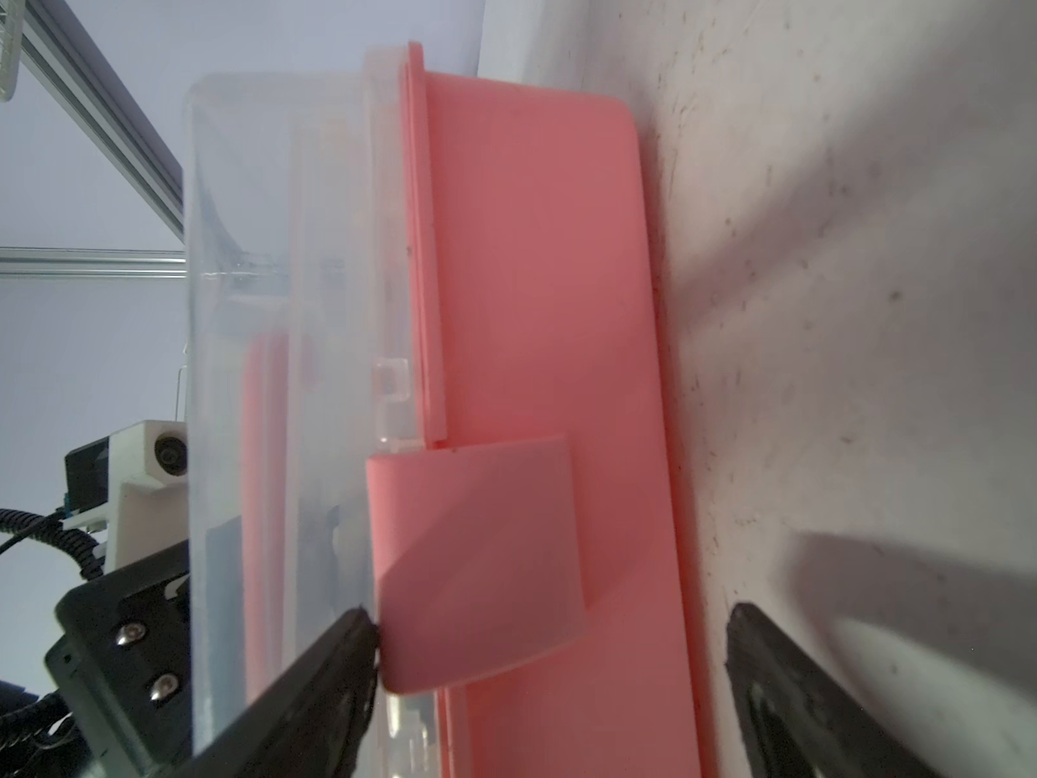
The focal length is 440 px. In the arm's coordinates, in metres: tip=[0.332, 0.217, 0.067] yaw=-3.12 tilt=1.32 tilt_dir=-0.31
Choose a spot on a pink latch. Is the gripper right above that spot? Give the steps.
Pink latch: at (478, 557)
Going straight down, the gripper lands at: (758, 590)
Gap right in the picture: about -0.009 m
Gap up in the picture: about 0.013 m
Picture right, in the arm's axes = (cos(yaw), sin(yaw)) = (cos(-3.12), sin(-3.12)) = (-1.000, -0.022)
Picture up, in the arm's axes = (-sin(yaw), cos(yaw)) = (0.022, -1.000)
Move = gap right * picture right + gap up * picture up = -0.009 * (-1.000, -0.022) + 0.013 * (0.022, -1.000) = (0.009, -0.013) m
New position = tip + move = (0.332, 0.217) + (0.009, -0.013) = (0.341, 0.204) m
Distance to move = sqrt(0.009^2 + (-0.013)^2) = 0.016 m
Lined up (within 0.02 m)? 0.016 < 0.02, so yes
